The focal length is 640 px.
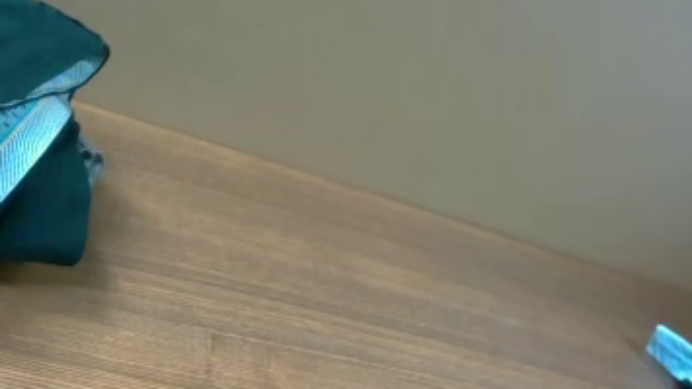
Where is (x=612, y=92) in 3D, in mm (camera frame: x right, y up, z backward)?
(258, 99, -676)

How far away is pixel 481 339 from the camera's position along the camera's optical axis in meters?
0.519

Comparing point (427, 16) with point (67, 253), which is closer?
point (67, 253)

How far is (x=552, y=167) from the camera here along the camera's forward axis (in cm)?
70.9

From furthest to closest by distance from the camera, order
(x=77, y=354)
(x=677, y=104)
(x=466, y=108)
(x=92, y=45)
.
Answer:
1. (x=677, y=104)
2. (x=466, y=108)
3. (x=92, y=45)
4. (x=77, y=354)

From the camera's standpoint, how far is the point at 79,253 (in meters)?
0.318

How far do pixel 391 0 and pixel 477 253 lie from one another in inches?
10.32

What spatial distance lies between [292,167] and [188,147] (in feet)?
0.371

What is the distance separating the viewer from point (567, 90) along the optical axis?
664mm

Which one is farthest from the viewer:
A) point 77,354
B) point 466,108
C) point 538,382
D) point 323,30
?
point 466,108

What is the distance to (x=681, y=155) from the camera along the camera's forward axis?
2.405ft

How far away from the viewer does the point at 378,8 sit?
583 millimetres

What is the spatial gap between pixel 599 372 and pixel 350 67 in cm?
34.0

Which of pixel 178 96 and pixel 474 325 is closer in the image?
pixel 474 325

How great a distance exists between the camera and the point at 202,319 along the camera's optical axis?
38.3 cm

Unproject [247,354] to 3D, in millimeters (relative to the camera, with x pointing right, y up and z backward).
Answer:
(-60, -96, -374)

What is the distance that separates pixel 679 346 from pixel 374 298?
0.997ft

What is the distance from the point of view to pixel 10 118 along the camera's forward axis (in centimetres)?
29.4

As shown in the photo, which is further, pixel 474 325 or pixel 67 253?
pixel 474 325

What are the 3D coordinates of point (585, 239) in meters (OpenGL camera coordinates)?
(0.267, -0.052, -0.770)

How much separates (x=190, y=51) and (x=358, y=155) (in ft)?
0.650

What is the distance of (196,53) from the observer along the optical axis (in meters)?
0.568

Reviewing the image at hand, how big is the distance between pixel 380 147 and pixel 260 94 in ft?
0.442
